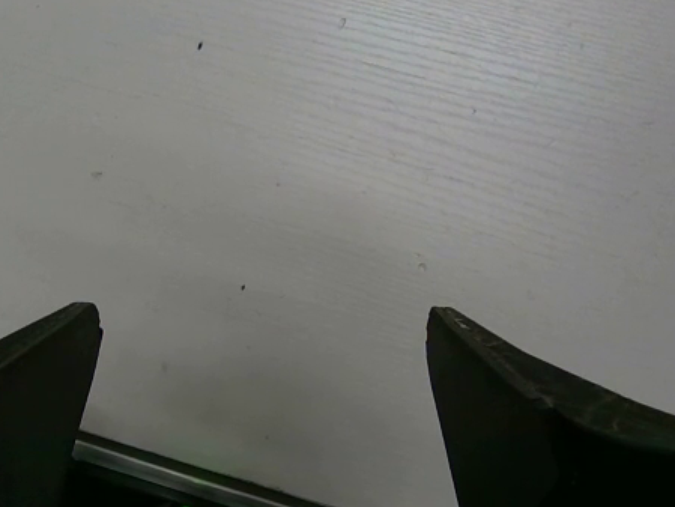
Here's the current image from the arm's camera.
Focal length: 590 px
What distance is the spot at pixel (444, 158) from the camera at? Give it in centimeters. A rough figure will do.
29 centimeters from the camera.
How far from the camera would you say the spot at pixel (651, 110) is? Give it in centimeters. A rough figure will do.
Estimated at 29 centimeters.
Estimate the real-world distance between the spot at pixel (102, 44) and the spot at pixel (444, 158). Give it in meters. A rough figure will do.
Approximately 0.18 meters.
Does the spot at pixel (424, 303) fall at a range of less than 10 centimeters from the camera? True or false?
false
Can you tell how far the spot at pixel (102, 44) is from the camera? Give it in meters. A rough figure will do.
Maybe 0.29 meters.
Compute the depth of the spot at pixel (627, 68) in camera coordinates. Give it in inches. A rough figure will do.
Depth: 11 inches.
